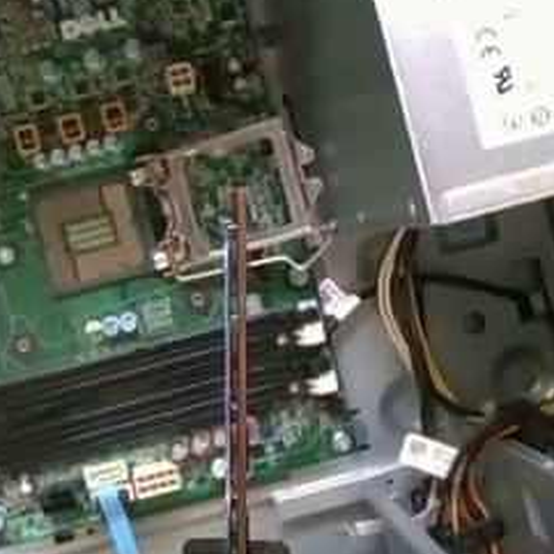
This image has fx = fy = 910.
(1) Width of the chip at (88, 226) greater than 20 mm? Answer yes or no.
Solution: yes
